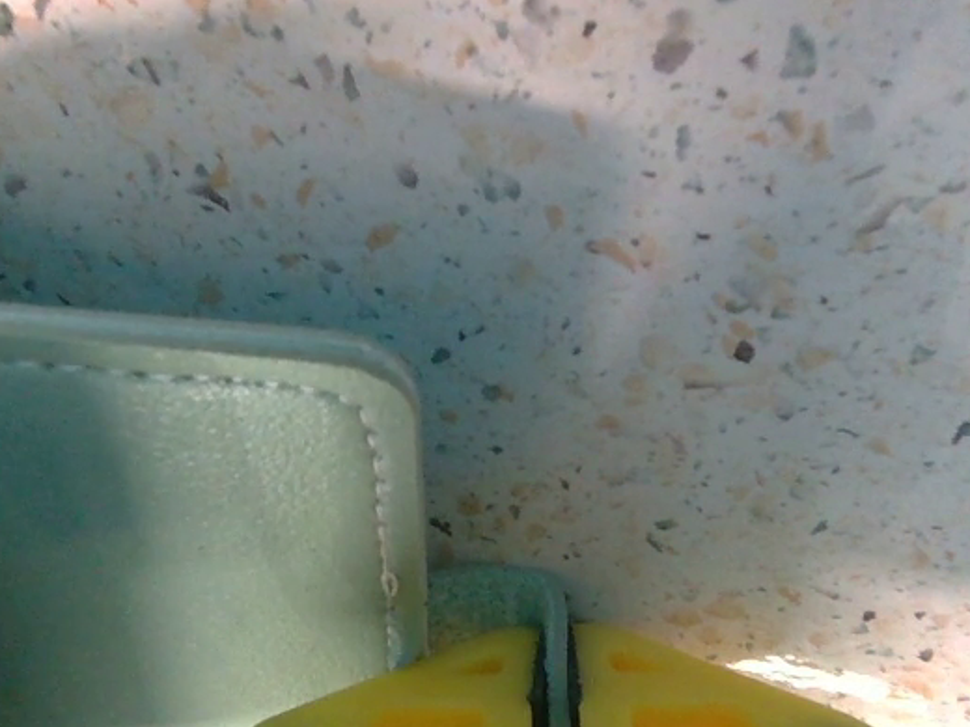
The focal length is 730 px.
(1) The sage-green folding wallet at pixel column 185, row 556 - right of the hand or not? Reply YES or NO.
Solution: NO
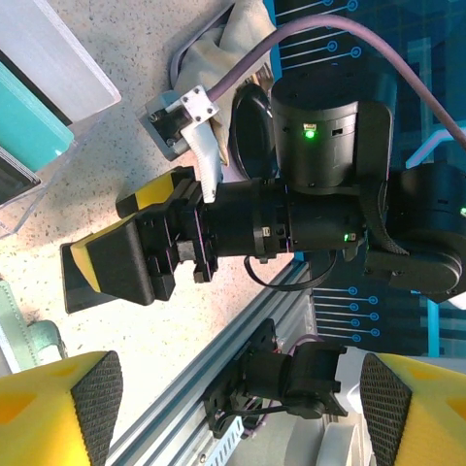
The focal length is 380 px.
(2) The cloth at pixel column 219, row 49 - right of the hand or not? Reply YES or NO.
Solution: NO
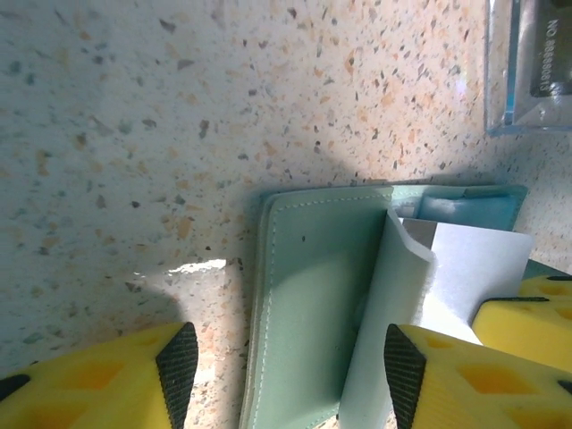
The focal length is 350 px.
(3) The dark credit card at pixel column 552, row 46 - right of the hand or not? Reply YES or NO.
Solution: YES
